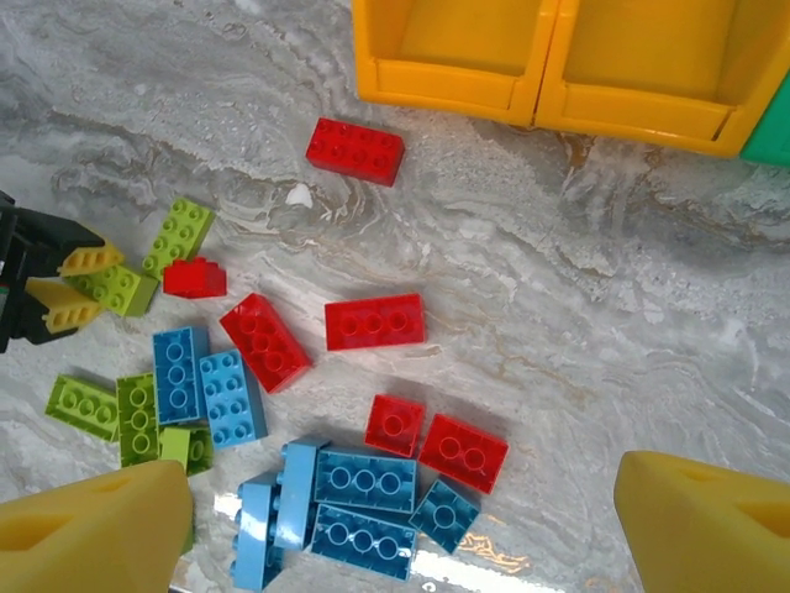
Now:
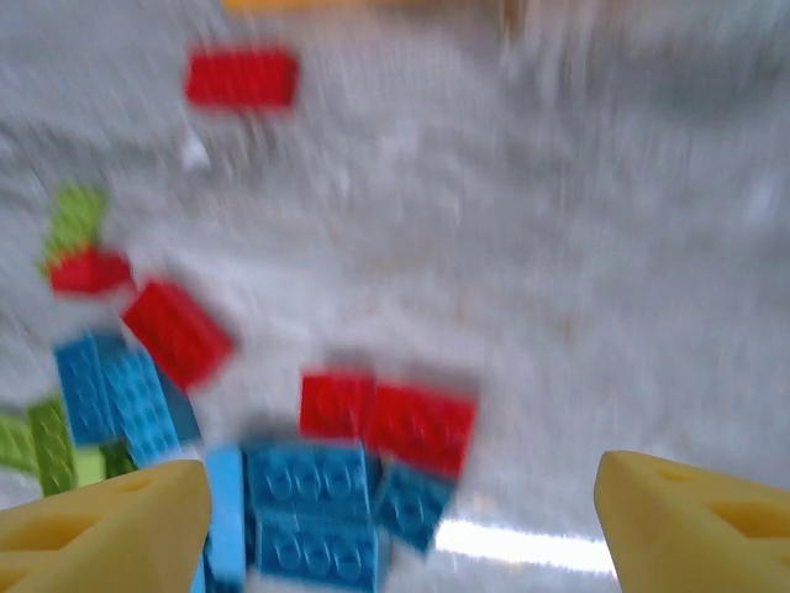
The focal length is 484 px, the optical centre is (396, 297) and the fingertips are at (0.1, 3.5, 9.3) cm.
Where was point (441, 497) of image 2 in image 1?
[470, 510]
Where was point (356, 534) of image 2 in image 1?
[398, 527]
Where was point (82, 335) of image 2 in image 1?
[180, 328]
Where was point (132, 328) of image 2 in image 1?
[227, 329]
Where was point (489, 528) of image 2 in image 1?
[497, 541]
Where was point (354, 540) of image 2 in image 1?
[395, 532]
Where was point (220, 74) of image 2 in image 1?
[342, 145]
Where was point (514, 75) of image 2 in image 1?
[572, 198]
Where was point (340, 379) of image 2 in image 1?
[403, 405]
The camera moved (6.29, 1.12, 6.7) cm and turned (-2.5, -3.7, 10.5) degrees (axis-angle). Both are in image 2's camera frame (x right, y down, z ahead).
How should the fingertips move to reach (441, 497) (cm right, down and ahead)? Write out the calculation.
Match in image 1: (470, 510)
Lens distortion: small
Without the rotation = (470, 510) rotated by (2.5, 3.7, -10.5) degrees = (536, 469)
Parallax in x = 536 − 441 = 95 px
Pixels from centre = 536 − 396 = 140 px
Depth = (focal length × move right − pixels from centre × move ahead) ÷ parallax = (484 × 6.29 − 140 × 6.7) ÷ 95 = (3044.36 − 938) ÷ 95 = 2106.36 ÷ 95 = 22.2 cm
Right of the camera = (x − centre x) × depth ÷ focal length = (441 − 396) × 22.2 ÷ 484 = 2.1 cm
Down from the camera = (y − centre y) × depth ÷ focal length = (497 − 297) × 22.2 ÷ 484 = 9.2 cm
From the fingertips = (right, down, depth) − fingertips = (2.1, 9.2, 22.2) − (0.1, 3.5, 9.3) = (2.0, 5.7, 12.9) cm
If I closed now, would that point be between the fingertips? no
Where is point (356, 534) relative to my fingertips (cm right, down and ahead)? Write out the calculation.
Match in image 1: (398, 527)
Lens distortion: small
Without the rotation = (398, 527) rotated by (2.5, 3.7, -10.5) degrees = (468, 496)
Parallax in x = 468 − 356 = 112 px
Pixels from centre = 468 − 396 = 72 px
Depth = (focal length × move right − pixels from centre × move ahead) ÷ parallax = (484 × 6.29 − 72 × 6.7) ÷ 112 = (3044.36 − 482.4) ÷ 112 = 2561.96 ÷ 112 = 22.9 cm
Right of the camera = (x − centre x) × depth ÷ focal length = (356 − 396) × 22.9 ÷ 484 = -1.9 cm
Down from the camera = (y − centre y) × depth ÷ focal length = (534 − 297) × 22.9 ÷ 484 = 11.2 cm
From the fingertips = (right, down, depth) − fingertips = (-1.9, 11.2, 22.9) − (0.1, 3.5, 9.3) = (-2.0, 7.7, 13.6) cm
If I closed now, would that point be between the fingertips? no
